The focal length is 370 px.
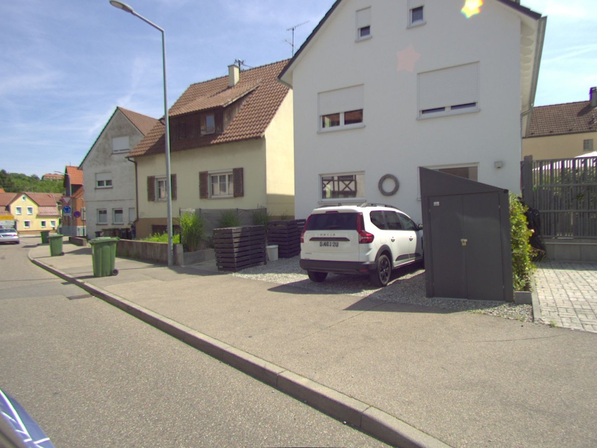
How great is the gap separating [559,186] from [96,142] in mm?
33753

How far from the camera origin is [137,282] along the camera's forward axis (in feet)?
30.2

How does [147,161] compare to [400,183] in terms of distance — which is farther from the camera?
[147,161]

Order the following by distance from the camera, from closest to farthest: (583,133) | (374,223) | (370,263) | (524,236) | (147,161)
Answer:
(524,236), (370,263), (374,223), (147,161), (583,133)

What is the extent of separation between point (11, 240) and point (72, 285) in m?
30.5

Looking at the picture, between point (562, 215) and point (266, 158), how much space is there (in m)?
11.6

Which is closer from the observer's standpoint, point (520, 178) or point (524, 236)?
point (524, 236)

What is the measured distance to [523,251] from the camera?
552cm

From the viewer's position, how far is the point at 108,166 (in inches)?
1253

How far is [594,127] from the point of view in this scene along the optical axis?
2607 centimetres

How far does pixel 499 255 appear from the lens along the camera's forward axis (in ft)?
17.7

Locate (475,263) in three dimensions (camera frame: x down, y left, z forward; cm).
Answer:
(57, -267, 555)

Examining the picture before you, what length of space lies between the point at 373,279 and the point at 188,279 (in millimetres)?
4770

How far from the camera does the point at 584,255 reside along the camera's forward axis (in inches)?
323

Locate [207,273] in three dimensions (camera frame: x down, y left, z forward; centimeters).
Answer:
(132, 249, 1026)

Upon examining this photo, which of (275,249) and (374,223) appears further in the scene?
(275,249)

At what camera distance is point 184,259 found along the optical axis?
12.2 metres

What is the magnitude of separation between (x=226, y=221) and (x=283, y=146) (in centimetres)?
555

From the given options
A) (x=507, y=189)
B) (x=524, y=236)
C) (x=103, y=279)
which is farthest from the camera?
(x=103, y=279)

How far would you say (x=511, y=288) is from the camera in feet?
17.3

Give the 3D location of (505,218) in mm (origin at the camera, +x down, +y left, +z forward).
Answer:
(-73, -3011, 5355)

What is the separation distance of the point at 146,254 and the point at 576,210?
13.7 m

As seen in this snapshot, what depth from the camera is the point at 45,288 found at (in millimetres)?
9671
